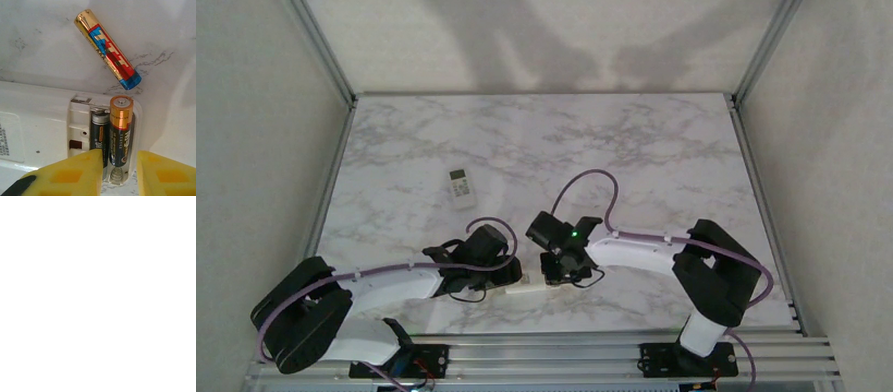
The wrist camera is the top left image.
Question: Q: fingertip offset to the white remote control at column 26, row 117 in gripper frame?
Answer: 4.8 centimetres to the left / 2.2 centimetres up / 0.5 centimetres forward

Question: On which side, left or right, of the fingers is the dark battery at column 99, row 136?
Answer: Left

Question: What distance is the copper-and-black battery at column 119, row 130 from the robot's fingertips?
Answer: 2.1 centimetres

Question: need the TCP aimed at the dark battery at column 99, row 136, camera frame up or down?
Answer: Up

